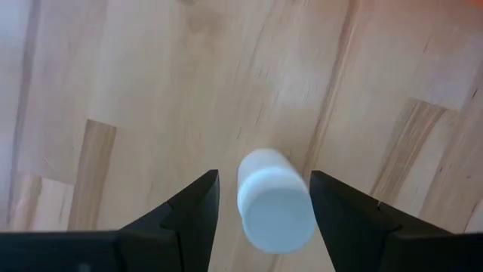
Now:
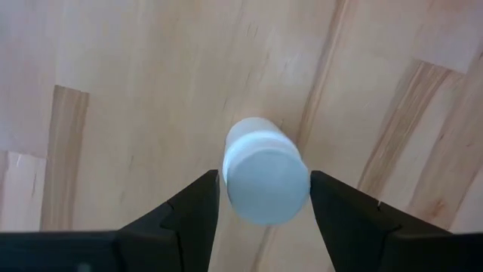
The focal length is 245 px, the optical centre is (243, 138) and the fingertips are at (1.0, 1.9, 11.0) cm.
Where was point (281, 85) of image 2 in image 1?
[290, 118]
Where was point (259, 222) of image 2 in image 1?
[270, 251]
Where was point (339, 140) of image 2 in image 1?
[343, 169]
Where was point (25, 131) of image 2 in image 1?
[58, 160]
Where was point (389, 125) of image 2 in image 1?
[390, 158]
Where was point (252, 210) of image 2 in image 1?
[265, 239]
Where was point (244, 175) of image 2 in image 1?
[257, 207]
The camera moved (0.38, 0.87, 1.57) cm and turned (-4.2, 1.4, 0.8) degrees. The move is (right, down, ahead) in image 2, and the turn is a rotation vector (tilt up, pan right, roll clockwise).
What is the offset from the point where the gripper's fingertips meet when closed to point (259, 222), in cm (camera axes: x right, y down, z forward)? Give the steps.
In image 1: (270, 251)
Lens distortion: small
With the camera's turn undone = (270, 251) rotated by (4.2, -1.4, -0.8) degrees = (265, 229)
Disparity in y = 229 - 222 = 7 px, too small to triangulate
Depth by eye ≈ 10.6 cm
Right of the camera = (x - centre x) * depth / focal length = (259 - 243) * 10.6 / 245 = 0.7 cm
Down from the camera = (y - centre y) * depth / focal length = (222 - 138) * 10.6 / 245 = 3.6 cm
Offset = (right, down, depth) - fingertips = (0.7, 3.6, 10.6) - (1.0, 1.9, 11.0) = (-0.3, 1.7, -0.4) cm
Between the fingers? maybe
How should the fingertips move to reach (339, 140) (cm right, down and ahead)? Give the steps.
In image 1: (343, 169)
Lens distortion: small, but the shift is too small to rely on once the turn is undone
Depth by eye ≈ 17.3 cm
Right of the camera = (x - centre x) * depth / focal length = (339 - 243) * 17.3 / 245 = 6.8 cm
Down from the camera = (y - centre y) * depth / focal length = (140 - 138) * 17.3 / 245 = 0.1 cm
Offset = (right, down, depth) - fingertips = (6.8, 0.1, 17.3) - (1.0, 1.9, 11.0) = (5.8, -1.8, 6.3) cm
Between the fingers? no
